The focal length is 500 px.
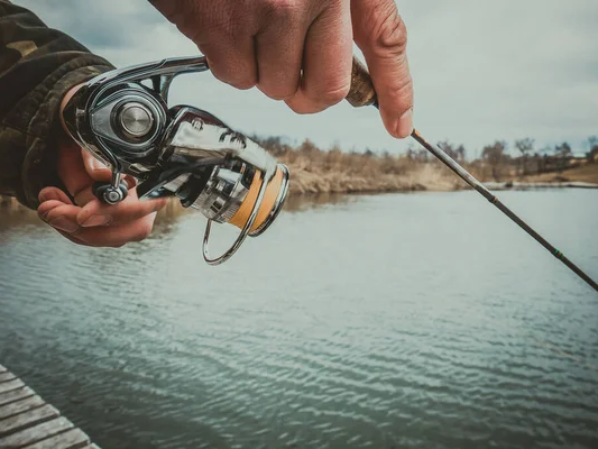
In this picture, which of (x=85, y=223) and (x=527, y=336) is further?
(x=527, y=336)

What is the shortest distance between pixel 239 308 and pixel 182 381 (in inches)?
130

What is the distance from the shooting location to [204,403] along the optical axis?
707 centimetres

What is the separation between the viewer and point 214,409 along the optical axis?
22.8ft

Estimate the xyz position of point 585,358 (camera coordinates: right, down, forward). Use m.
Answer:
(5.17, 2.42, 8.92)

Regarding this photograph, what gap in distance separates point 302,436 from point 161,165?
5837mm

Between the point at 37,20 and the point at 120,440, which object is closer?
the point at 37,20

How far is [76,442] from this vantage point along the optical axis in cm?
413

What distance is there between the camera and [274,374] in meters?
7.94

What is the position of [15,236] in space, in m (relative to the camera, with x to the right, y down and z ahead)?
(-9.14, 0.38, 16.22)

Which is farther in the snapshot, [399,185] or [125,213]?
[399,185]

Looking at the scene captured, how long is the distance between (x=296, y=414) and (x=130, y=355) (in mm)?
3233

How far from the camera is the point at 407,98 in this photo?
1458 mm

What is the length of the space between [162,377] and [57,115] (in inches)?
263

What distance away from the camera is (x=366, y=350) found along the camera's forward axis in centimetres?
882

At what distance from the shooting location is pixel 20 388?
5.18 metres

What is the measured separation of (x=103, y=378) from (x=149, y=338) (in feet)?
5.09

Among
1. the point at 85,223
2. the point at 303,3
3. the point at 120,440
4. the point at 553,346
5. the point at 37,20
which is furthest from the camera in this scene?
the point at 553,346

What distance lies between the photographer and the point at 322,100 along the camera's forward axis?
48.5 inches

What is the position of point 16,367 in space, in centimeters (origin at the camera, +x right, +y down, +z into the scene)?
(-435, 220, 775)

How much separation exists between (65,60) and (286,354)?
7.39 metres

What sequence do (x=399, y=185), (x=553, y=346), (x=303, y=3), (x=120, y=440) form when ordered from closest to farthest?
1. (x=303, y=3)
2. (x=120, y=440)
3. (x=553, y=346)
4. (x=399, y=185)

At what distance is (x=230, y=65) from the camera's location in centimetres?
107
